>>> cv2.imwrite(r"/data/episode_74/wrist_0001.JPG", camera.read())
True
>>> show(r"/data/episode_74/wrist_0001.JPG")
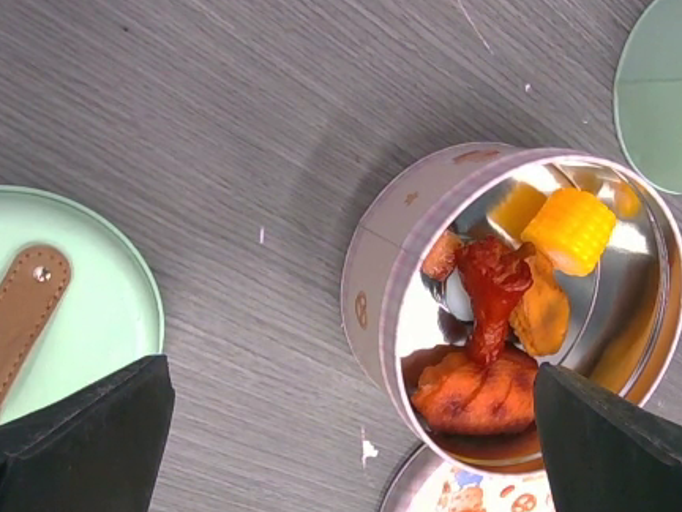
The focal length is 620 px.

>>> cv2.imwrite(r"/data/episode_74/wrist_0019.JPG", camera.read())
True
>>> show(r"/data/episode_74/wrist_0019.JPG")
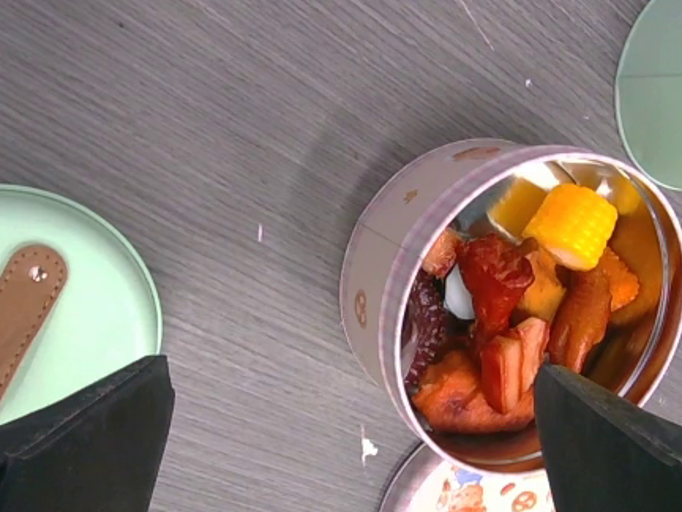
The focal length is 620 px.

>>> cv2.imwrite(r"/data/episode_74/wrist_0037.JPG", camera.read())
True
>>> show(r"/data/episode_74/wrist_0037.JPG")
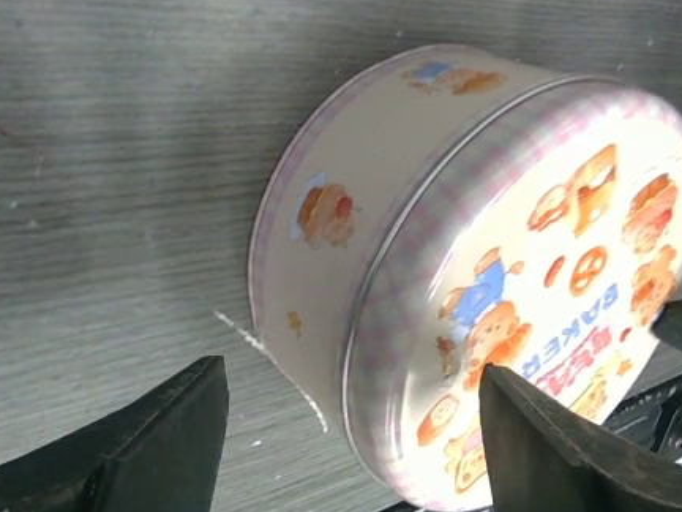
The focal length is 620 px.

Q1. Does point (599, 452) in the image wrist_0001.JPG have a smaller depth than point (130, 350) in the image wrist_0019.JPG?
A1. Yes

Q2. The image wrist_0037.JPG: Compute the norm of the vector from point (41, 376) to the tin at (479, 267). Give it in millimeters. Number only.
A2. 120

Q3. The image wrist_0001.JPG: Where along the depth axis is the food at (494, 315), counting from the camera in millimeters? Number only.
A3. 260

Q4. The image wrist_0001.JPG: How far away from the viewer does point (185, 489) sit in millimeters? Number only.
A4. 276

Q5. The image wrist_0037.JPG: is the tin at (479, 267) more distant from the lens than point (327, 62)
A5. No

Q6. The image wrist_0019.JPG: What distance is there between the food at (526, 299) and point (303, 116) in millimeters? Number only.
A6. 123

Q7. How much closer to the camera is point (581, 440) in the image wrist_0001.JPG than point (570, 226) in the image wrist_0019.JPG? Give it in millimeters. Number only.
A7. 150

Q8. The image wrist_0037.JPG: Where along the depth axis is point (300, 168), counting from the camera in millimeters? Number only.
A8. 172

